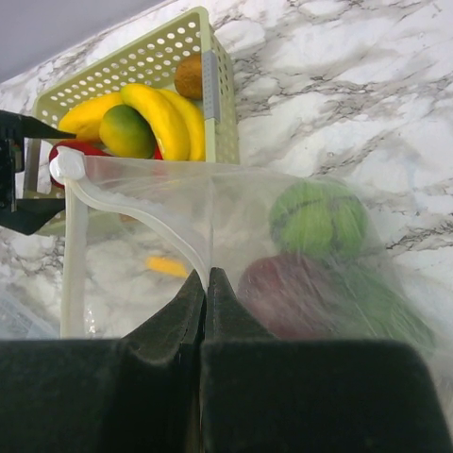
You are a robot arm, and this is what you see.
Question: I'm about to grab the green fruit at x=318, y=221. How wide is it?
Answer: about 9.0 cm

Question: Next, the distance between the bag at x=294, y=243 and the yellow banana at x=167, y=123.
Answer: about 19.3 cm

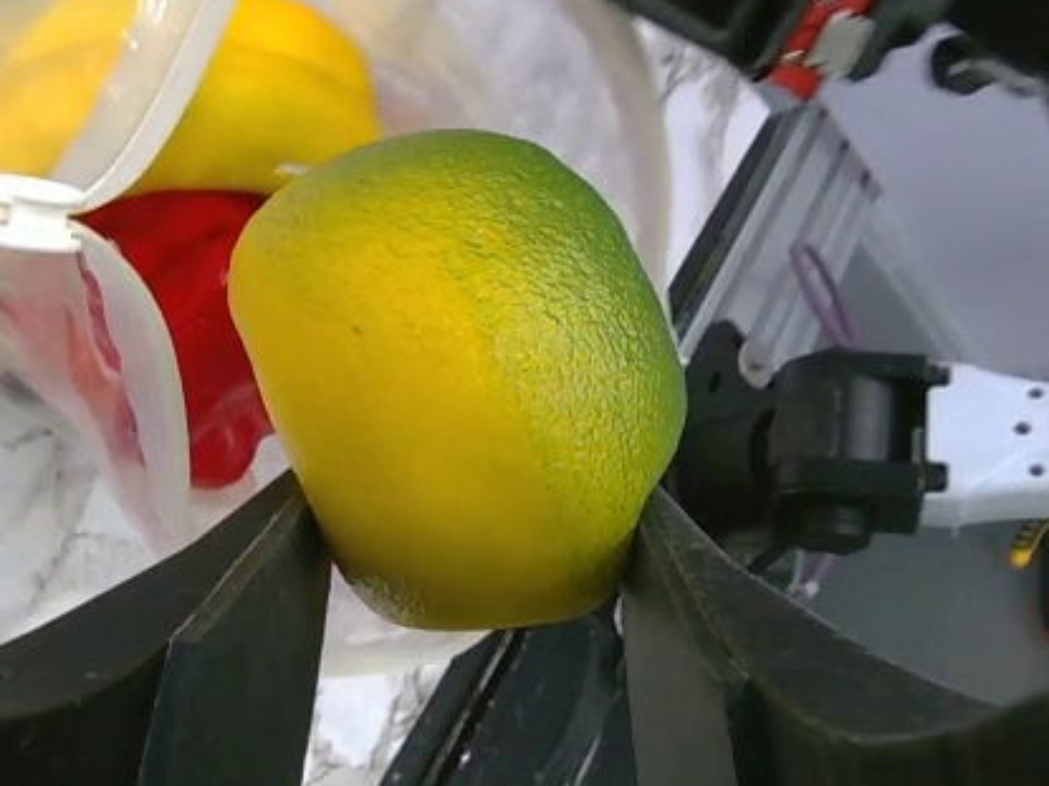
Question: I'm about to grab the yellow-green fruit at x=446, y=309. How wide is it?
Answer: about 5.1 cm

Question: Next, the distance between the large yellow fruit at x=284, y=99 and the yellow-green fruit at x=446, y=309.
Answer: about 14.8 cm

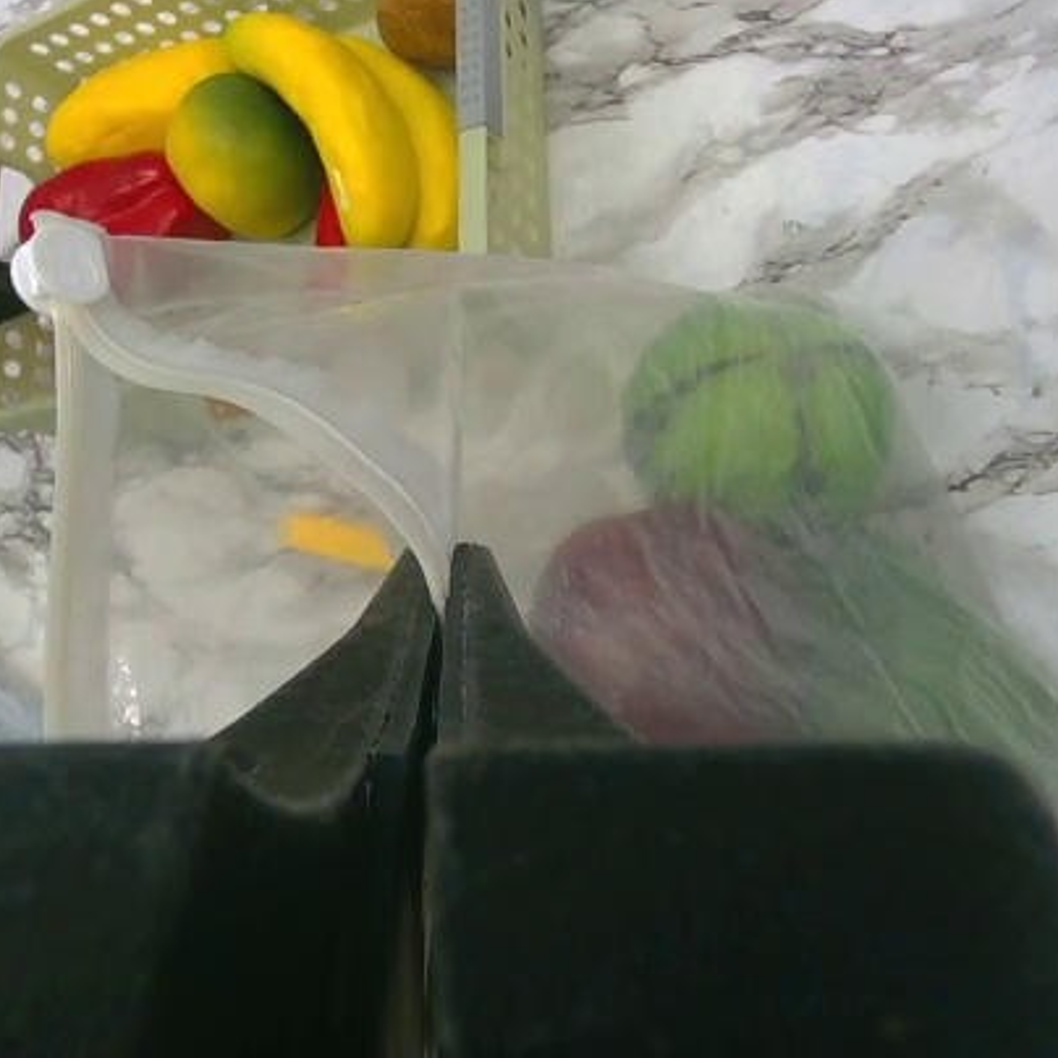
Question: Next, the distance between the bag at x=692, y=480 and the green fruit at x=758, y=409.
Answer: about 3.3 cm

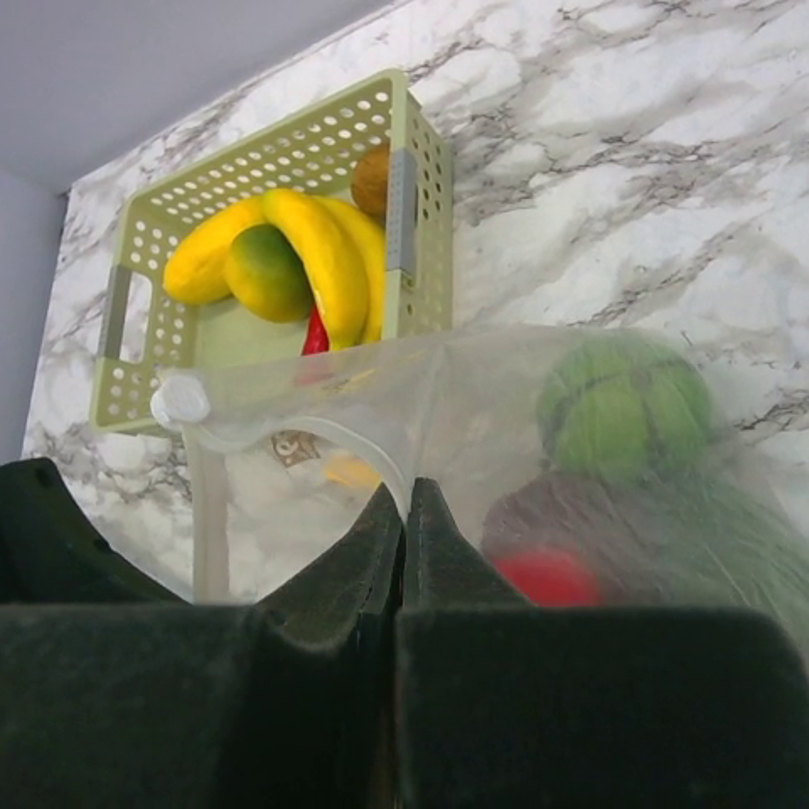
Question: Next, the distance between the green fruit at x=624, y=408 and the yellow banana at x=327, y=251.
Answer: about 21.7 cm

